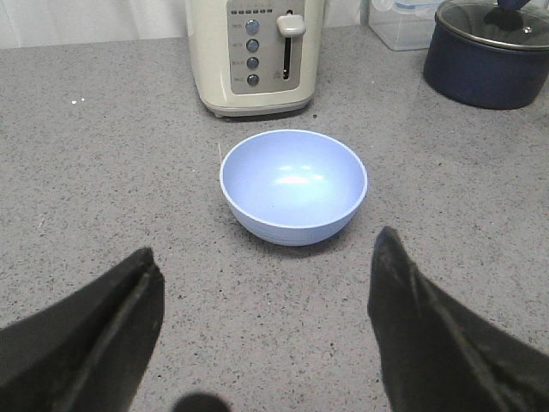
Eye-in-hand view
Prompt: How wide is the blue bowl at (294, 184) from the gripper's point of view? Reply in plain English.
Response: Something like 0.127 m.

